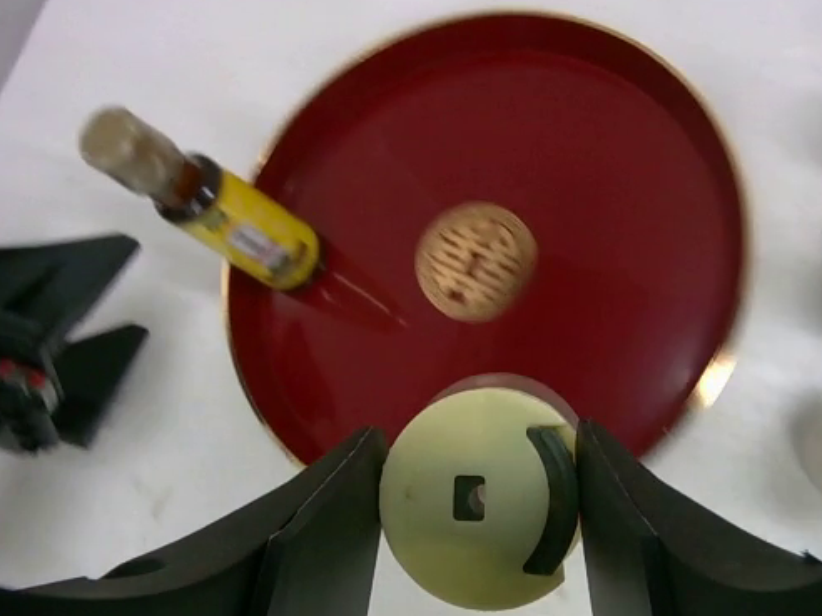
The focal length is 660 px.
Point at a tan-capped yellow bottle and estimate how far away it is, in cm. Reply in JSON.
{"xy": [204, 199], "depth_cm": 30.7}
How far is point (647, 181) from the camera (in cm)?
37.1
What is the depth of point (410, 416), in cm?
37.3
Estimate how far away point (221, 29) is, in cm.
47.2
